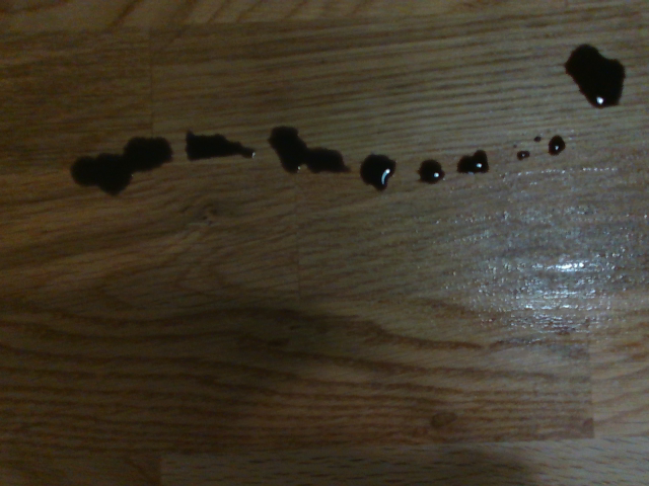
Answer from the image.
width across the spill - 0.4 in
